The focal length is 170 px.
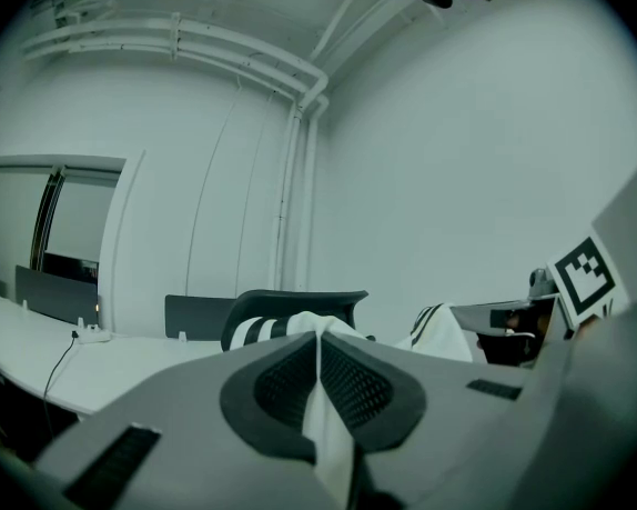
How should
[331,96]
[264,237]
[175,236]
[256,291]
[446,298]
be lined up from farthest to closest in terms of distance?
1. [331,96]
2. [264,237]
3. [175,236]
4. [446,298]
5. [256,291]

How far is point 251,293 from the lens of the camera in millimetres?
261

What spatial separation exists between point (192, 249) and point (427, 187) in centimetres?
137.1

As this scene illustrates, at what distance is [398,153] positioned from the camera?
2.945ft

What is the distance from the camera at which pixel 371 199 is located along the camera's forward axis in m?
1.075

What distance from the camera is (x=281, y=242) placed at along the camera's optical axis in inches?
45.03

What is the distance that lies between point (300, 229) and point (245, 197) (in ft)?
1.509

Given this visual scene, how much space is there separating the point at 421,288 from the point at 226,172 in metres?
1.381

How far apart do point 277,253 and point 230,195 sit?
519 mm

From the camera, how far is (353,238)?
1.185 m

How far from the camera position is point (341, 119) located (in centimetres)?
144.8

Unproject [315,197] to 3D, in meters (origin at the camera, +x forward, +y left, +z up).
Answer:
(1.415, 0.024, 0.506)

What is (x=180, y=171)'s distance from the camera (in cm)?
82.5

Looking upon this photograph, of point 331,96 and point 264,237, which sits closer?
point 264,237

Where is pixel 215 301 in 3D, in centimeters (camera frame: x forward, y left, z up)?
(81.1, 55.5, -25.5)

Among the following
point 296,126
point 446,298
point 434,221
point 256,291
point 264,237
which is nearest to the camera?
point 256,291

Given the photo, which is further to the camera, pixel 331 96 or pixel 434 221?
pixel 331 96

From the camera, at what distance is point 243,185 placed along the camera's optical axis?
3.503ft

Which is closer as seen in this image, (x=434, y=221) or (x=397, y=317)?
(x=434, y=221)

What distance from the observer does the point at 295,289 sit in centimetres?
118.3

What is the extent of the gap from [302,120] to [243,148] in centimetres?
76.5

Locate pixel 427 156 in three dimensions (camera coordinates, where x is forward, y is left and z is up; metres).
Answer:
(0.739, -0.601, 0.541)

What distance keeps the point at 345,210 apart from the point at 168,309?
1324 millimetres
